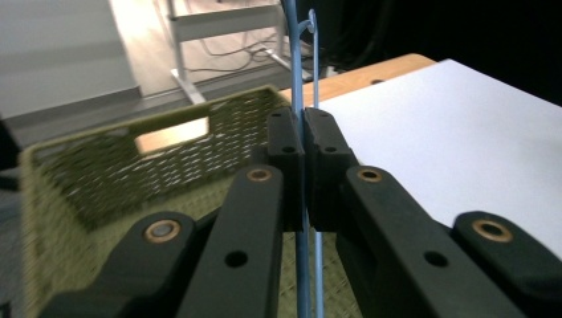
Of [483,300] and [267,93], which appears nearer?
[483,300]

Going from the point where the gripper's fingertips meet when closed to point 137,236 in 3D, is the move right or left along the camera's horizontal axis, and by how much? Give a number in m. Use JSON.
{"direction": "left", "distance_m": 0.035}

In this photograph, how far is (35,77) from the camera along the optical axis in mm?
1288

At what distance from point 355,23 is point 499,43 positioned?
799 millimetres

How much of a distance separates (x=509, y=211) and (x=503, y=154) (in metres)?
0.14

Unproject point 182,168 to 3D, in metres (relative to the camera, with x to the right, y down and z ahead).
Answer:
(-0.124, 0.012, 0.360)

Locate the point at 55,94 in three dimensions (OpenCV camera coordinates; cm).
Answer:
(-108.9, -31.1, 137.4)

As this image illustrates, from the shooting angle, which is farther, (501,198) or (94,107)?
(94,107)

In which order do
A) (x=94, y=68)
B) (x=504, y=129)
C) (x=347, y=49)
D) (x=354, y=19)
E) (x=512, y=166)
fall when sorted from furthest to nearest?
(x=347, y=49), (x=354, y=19), (x=94, y=68), (x=504, y=129), (x=512, y=166)

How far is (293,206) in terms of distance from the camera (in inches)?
3.55

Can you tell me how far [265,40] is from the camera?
2463mm

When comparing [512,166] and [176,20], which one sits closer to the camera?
[512,166]

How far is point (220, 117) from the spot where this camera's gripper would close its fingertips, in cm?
25.5

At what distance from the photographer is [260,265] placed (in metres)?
0.05

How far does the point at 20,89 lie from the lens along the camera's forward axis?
4.195 ft

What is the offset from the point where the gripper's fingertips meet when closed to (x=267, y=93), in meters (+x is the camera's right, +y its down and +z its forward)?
(-0.022, -0.077, 0.250)

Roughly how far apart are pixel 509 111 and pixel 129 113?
5.310ft

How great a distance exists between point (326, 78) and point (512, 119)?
38.5 centimetres

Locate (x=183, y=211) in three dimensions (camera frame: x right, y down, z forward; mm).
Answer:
(-117, 63, 345)

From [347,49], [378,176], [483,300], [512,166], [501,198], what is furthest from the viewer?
[347,49]

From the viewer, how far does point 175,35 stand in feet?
5.32

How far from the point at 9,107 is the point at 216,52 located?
4.309 ft

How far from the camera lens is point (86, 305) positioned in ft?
0.14

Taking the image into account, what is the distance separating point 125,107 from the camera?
1.58m

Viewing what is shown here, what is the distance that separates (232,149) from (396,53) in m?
1.61

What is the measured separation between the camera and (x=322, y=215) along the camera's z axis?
92 millimetres

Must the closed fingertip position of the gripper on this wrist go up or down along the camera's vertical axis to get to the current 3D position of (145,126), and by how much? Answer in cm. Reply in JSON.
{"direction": "up", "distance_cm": 2.9}
